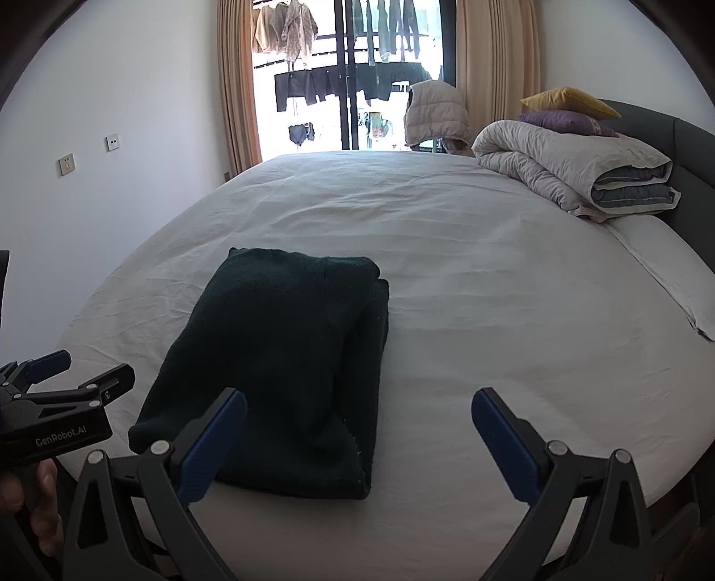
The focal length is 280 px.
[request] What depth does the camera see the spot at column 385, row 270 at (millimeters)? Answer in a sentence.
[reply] The range from the camera to the spot at column 385, row 270 is 420 mm.
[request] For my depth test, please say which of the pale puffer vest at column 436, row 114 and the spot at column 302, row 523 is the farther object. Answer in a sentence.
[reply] Of the two, the pale puffer vest at column 436, row 114 and the spot at column 302, row 523, the farther is the pale puffer vest at column 436, row 114.
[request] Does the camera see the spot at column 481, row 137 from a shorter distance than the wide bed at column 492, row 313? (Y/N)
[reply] N
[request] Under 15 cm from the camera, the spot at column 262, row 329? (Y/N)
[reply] N
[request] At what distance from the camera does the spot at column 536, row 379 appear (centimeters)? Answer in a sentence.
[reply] The distance from the camera to the spot at column 536, row 379 is 25.3 cm.
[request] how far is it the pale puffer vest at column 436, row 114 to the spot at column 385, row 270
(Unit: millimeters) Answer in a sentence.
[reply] A straight line from the pale puffer vest at column 436, row 114 to the spot at column 385, row 270 would be 2185 mm long.
